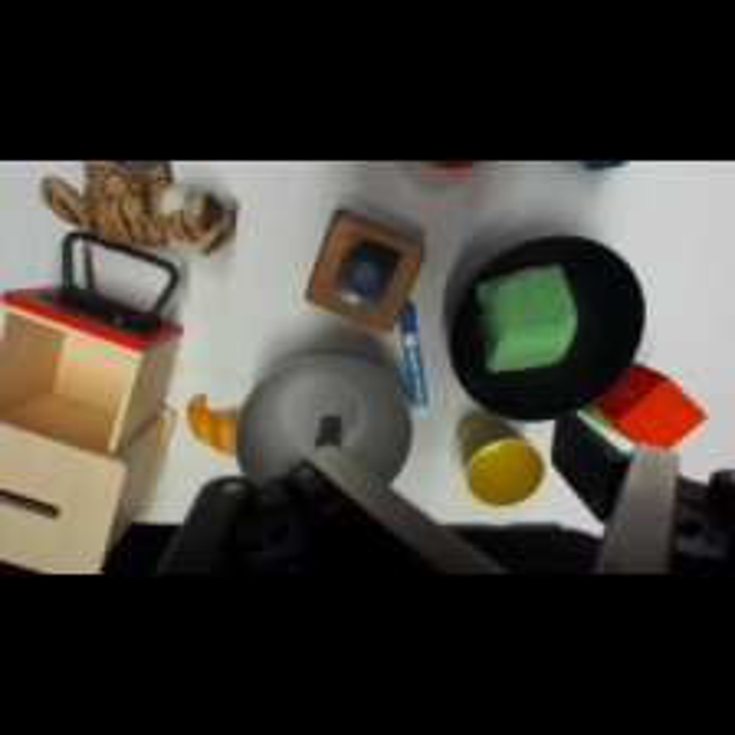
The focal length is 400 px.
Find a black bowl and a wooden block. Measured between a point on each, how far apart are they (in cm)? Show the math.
Black bowl: at (611, 303), depth ≈ 37.2 cm
Wooden block: at (349, 228), depth ≈ 34.9 cm
Difference across the image ≈ 25.3 cm
Depth difference = 37.2 - 34.9 = 2.3 cm
Straight-line distance = sqrt(difference across the image^2 + depth difference^2) = sqrt(25.3^2 + 2.3^2) = 25.4 cm
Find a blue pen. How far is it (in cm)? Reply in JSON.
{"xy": [408, 326], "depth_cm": 40.6}
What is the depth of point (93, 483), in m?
0.354
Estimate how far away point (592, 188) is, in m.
0.373
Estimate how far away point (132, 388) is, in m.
0.348
